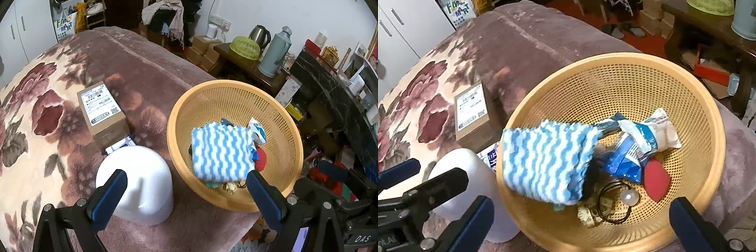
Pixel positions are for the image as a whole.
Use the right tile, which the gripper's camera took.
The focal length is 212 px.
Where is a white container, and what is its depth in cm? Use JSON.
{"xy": [480, 182], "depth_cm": 23.8}
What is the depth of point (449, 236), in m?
0.071
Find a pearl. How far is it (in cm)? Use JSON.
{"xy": [628, 198], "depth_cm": 26.6}
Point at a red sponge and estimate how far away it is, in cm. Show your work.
Position in the image: (656, 180)
Edge pixels: (643, 187), (666, 171)
Size in pixels = sqrt((666 - 643)^2 + (187 - 171)^2) = 28 px
Real size ≈ 3.5 cm
Distance from the camera = focal length * real size / size in pixels = 212 * 3.5 / 28 = 26.5 cm
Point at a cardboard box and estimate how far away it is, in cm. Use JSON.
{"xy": [472, 115], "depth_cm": 40.1}
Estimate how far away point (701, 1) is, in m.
0.666
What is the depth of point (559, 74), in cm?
31.4
